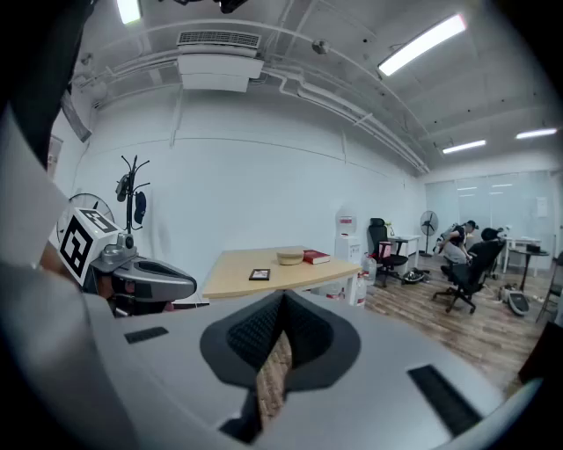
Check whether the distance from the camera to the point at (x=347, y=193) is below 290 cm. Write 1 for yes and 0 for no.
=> 1
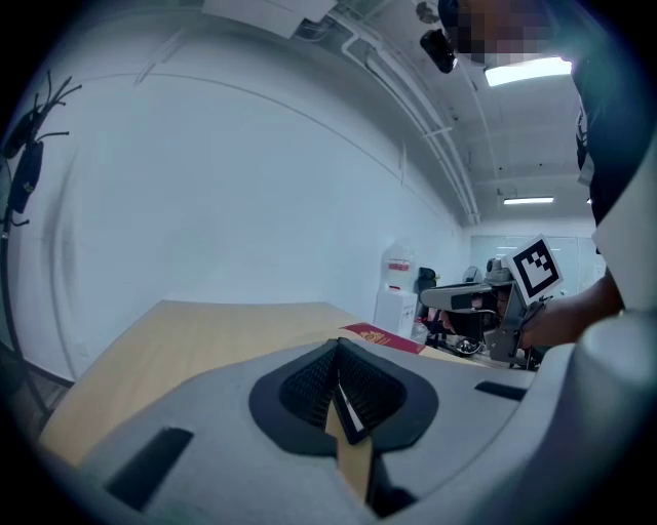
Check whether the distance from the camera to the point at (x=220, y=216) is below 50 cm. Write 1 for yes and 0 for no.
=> 0
